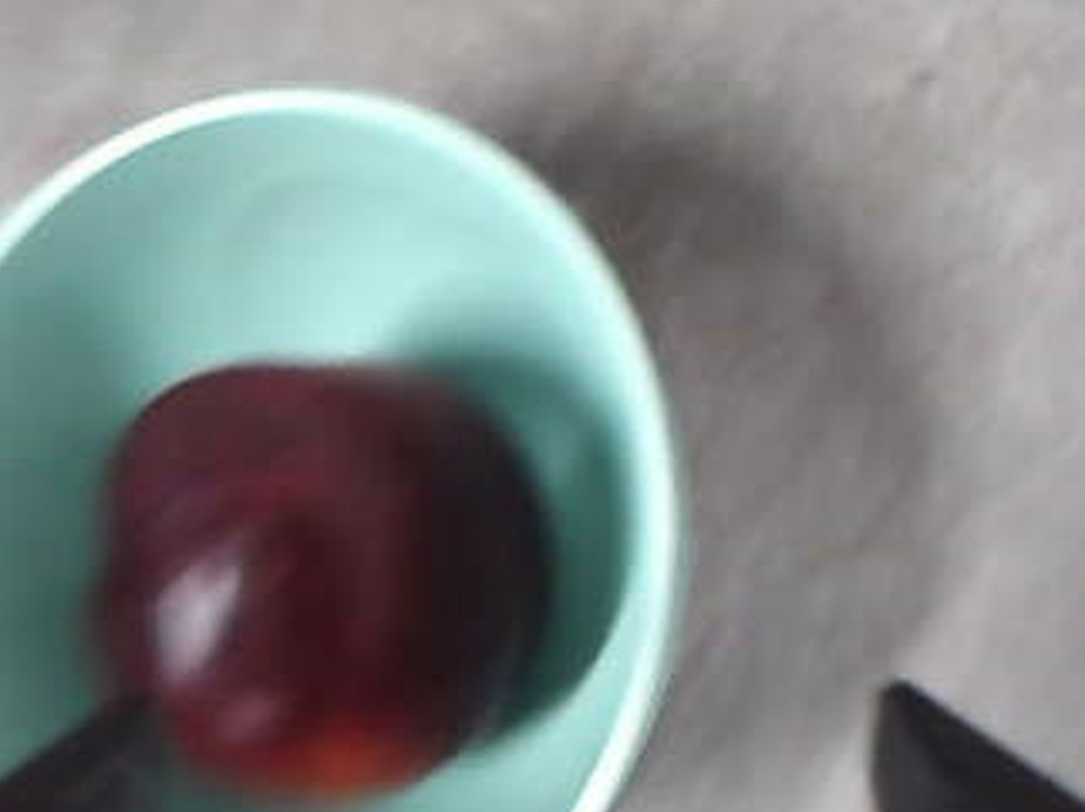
The real width of the plum at (325, 554) is roughly 0.061 meters.
